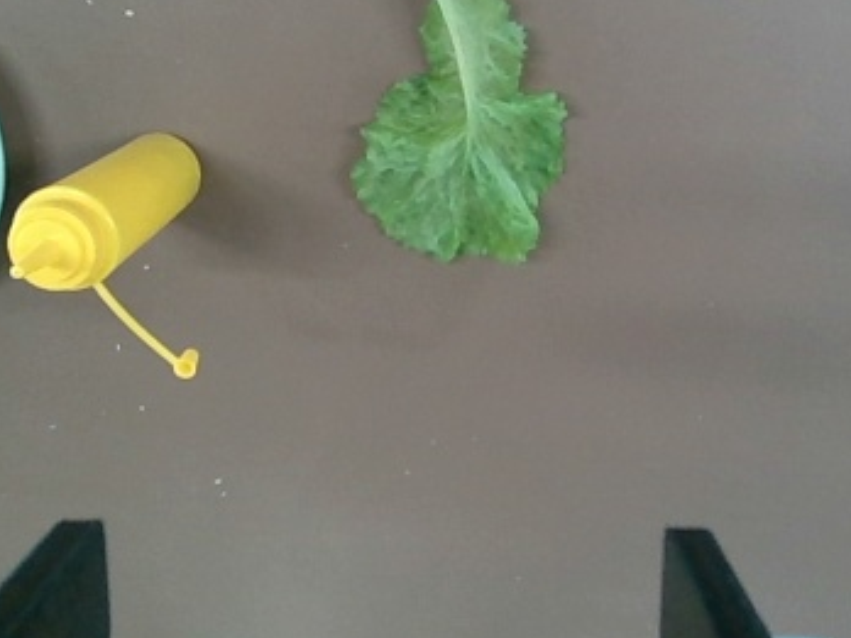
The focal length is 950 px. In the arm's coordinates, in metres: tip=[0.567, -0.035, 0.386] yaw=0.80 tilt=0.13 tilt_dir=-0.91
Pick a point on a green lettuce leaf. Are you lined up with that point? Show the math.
Green lettuce leaf: pixel (463, 150)
Spot straight below the gripper: (441, 151)
Gap right in the picture: about 0.012 m
Gap up in the picture: about 0.001 m
Picture right, in the arm's axes = (cos(yaw), sin(yaw)) = (cos(0.80), sin(0.80)) = (0.697, 0.717)
Picture up, in the arm's axes = (-sin(yaw), cos(yaw)) = (-0.717, 0.697)
Move = gap right * picture right + gap up * picture up = 0.012 * (0.697, 0.717) + 0.001 * (-0.717, 0.697) = (0.008, 0.009) m
Target = tip + move = (0.567, -0.035) + (0.008, 0.009) = (0.575, -0.026) m
Length of the move = sqrt(0.008^2 + 0.009^2) = 0.012 m
Lined up (within 0.02 m)? 0.012 < 0.02, so yes
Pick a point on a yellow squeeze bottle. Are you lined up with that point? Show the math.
Yellow squeeze bottle: pixel (77, 226)
Spot straight below the gripper: (441, 151)
Gap right in the picture: about -0.152 m
Gap up in the picture: about -0.007 m
Picture right, in the arm's axes = (cos(yaw), sin(yaw)) = (cos(0.80), sin(0.80)) = (0.697, 0.717)
Picture up, in the arm's axes = (-sin(yaw), cos(yaw)) = (-0.717, 0.697)
Move = gap right * picture right + gap up * picture up = -0.152 * (0.697, 0.717) + (-0.007) * (-0.717, 0.697) = (-0.101, -0.114) m
Target = tip + move = (0.567, -0.035) + (-0.101, -0.114) = (0.466, -0.149) m
Length of the move = sqrt((-0.101)^2 + (-0.114)^2) = 0.152 m
Lined up (within 0.02 m)? 0.152 >= 0.02, so no
